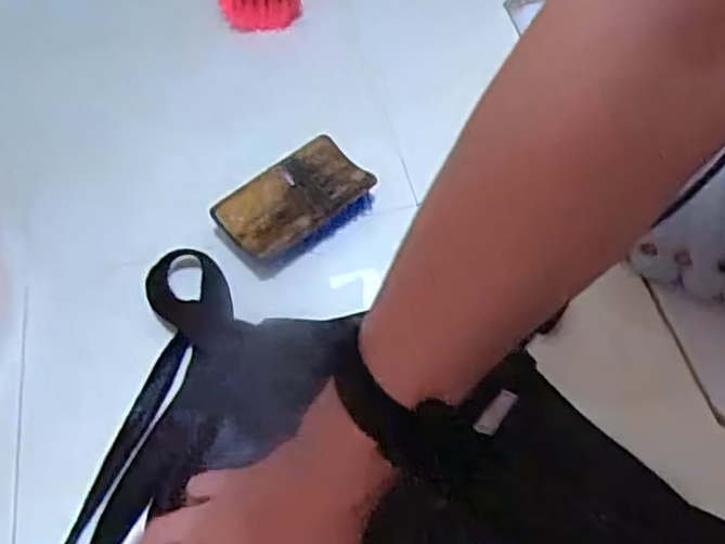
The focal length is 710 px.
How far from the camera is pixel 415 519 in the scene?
0.417 m

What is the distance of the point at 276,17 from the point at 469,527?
1.641 feet

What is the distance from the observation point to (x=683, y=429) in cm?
48.8

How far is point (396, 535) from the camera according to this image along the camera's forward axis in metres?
0.413

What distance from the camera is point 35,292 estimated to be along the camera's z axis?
52.1 centimetres

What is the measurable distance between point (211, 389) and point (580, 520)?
24.2 centimetres

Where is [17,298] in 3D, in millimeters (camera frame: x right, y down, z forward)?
(-251, 19, 520)

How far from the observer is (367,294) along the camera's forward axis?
0.553m

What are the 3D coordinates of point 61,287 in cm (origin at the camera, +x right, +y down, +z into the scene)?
(-22.0, 1.1, 52.3)

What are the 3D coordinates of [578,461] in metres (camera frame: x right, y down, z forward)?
(0.130, 0.114, 0.430)

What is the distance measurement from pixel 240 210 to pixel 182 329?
0.313 ft

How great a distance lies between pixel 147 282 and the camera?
50.4cm

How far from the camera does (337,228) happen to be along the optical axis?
547 mm

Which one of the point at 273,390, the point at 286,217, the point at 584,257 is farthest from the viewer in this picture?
the point at 286,217

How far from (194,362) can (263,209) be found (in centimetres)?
12.2

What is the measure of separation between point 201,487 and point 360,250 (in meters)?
0.222

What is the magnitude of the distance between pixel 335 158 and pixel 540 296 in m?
0.303

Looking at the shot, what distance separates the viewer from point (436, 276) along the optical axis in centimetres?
28.5

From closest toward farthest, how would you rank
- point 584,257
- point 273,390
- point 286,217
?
point 584,257 < point 273,390 < point 286,217

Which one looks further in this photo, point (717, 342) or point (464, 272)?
point (717, 342)

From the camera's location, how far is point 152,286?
1.648ft

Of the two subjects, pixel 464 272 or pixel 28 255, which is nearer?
pixel 464 272
